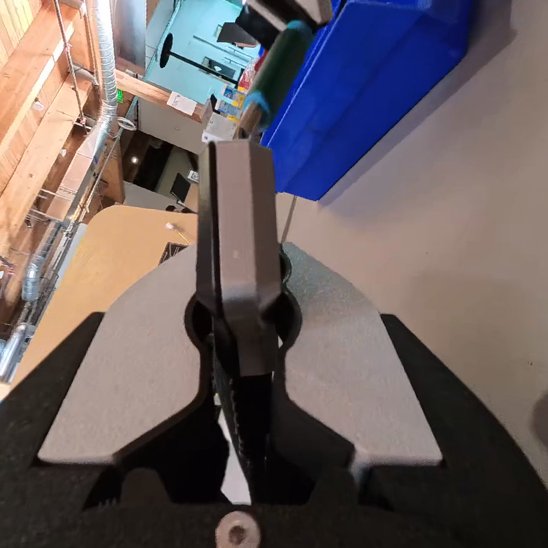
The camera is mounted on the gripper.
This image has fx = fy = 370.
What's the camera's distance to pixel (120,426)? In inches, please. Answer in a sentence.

Pixel (120,426) is at a depth of 2.5in.

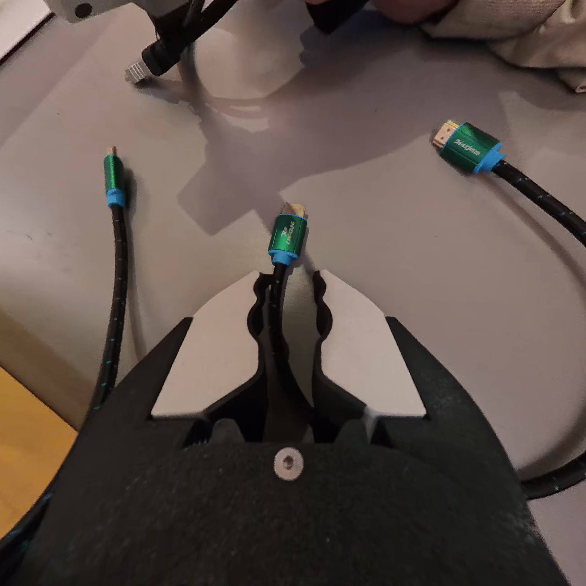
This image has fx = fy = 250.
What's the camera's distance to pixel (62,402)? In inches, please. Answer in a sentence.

Pixel (62,402) is at a depth of 5.6in.

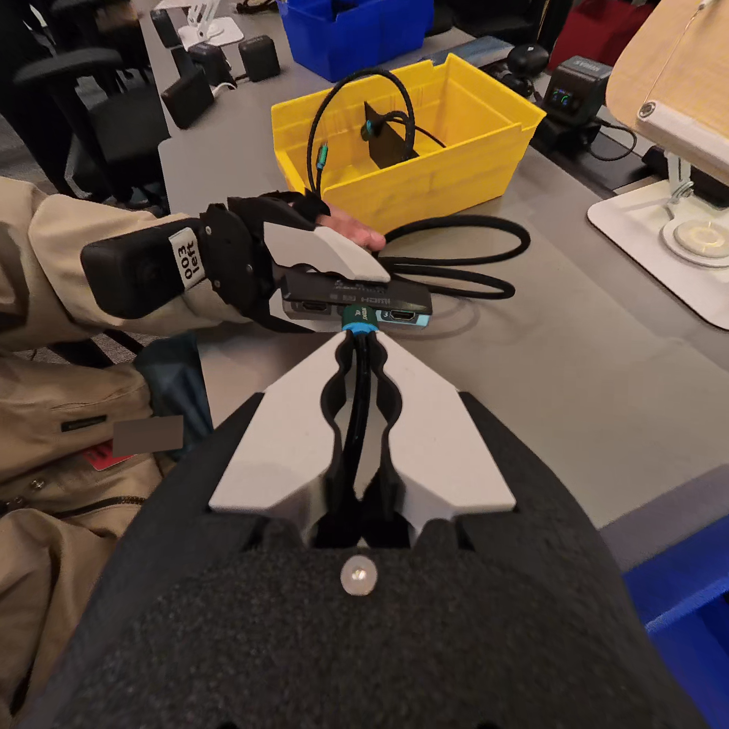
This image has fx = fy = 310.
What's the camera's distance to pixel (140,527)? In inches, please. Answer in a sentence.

Pixel (140,527) is at a depth of 2.4in.

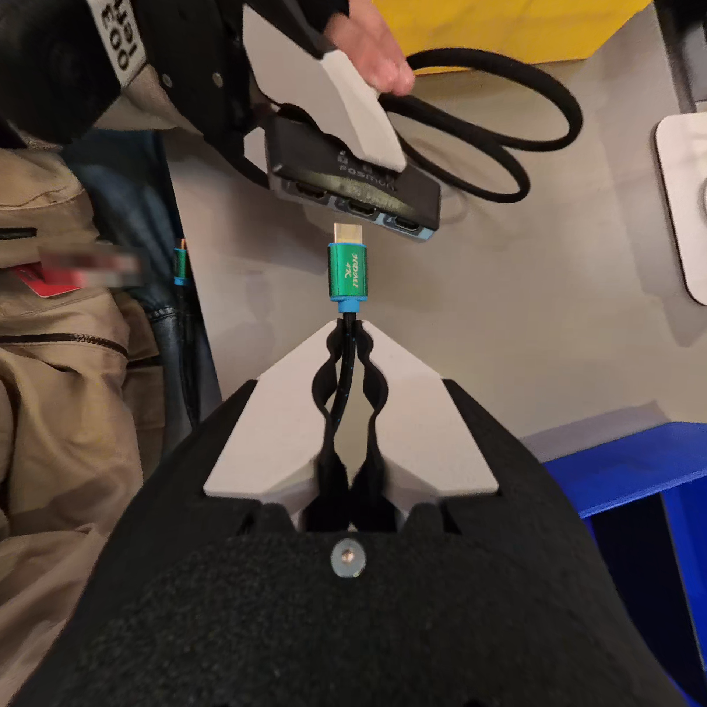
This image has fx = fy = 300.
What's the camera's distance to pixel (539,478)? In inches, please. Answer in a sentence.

Pixel (539,478) is at a depth of 2.6in.

